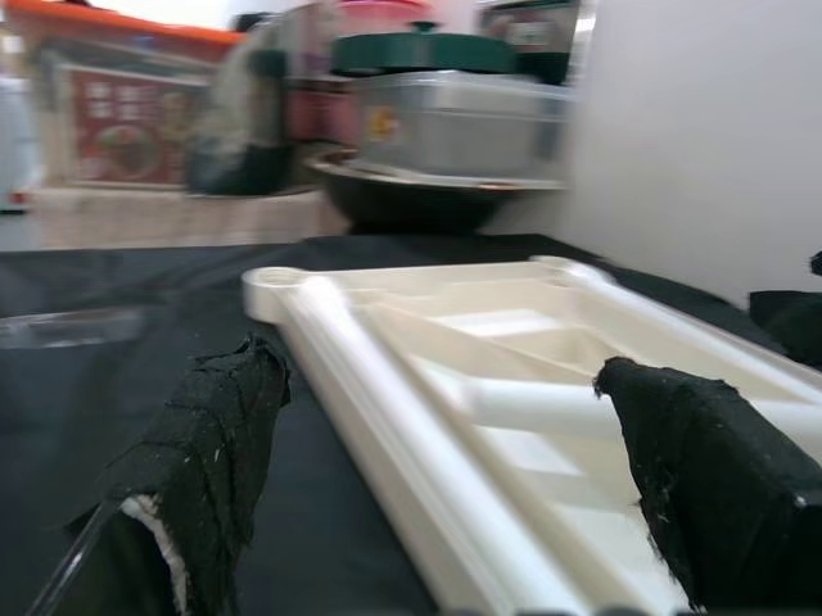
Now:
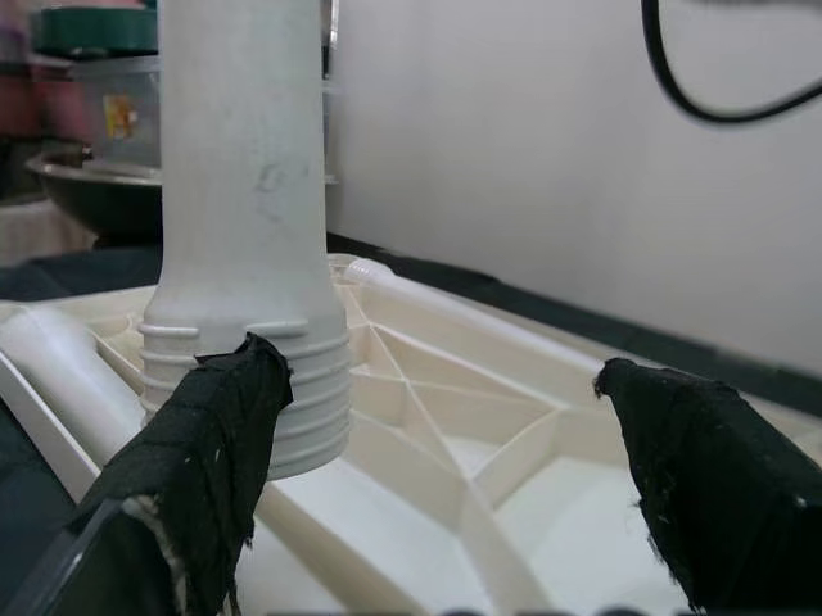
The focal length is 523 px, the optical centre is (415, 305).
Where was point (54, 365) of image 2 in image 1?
[327, 320]
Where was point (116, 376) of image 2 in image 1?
[368, 337]
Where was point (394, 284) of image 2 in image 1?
[610, 291]
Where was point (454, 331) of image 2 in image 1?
[671, 347]
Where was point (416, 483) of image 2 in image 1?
[616, 479]
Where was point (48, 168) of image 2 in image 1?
[323, 165]
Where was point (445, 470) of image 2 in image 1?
hidden
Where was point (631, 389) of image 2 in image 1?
on the gripper
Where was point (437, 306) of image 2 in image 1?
[656, 318]
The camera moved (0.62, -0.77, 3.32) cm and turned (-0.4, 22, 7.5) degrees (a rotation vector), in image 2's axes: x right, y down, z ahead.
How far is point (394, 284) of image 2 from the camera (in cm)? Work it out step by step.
Same point in image 1: (610, 291)
Lens distortion: small
Without the rotation = (610, 291) rotated by (0.4, -22, -7.5) degrees = (398, 277)
Parallax in y = 277 - 284 = -7 px, too small to triangulate
Estimated depth ≈ 51.4 cm
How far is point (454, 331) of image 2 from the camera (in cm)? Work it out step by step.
Same point in image 1: (671, 347)
Lens distortion: small
Without the rotation = (671, 347) rotated by (0.4, -22, -7.5) degrees = (455, 321)
Parallax in y = 321 - 331 = -10 px
Pixels from centre = 321 - 305 = 16 px
Depth = (focal length × move down - pixels from centre × move ahead) / parallax = (523 × (-0.77) - 16 × 3.32) / (-10) = (-402.71 - 53.12) / (-10) = -455.83 / (-10) = 45.6 cm
